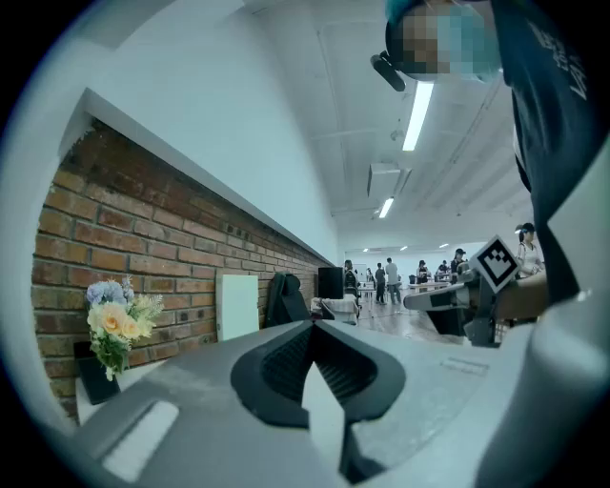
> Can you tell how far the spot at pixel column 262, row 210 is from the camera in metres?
0.74
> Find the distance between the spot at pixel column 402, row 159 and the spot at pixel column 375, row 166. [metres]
0.55
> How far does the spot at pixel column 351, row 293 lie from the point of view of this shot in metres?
3.29
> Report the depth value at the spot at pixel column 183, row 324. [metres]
0.40
